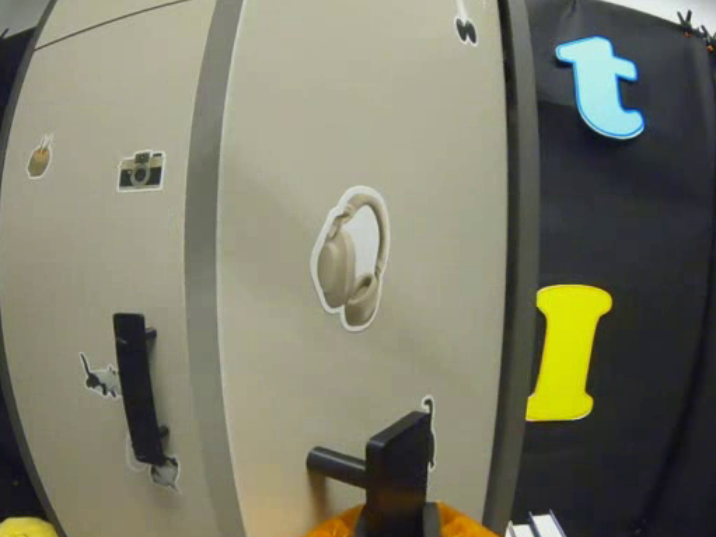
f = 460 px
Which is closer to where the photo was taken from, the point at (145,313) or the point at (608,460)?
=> The point at (145,313), it seems.
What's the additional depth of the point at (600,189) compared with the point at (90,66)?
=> It's 23 centimeters deeper.
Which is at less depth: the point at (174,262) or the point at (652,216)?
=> The nearer one is the point at (174,262).
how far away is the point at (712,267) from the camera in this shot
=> I'd say 51 centimeters.
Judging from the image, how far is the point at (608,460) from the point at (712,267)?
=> I'd say 37 centimeters.
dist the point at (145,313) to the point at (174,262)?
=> They're about 4 centimeters apart.
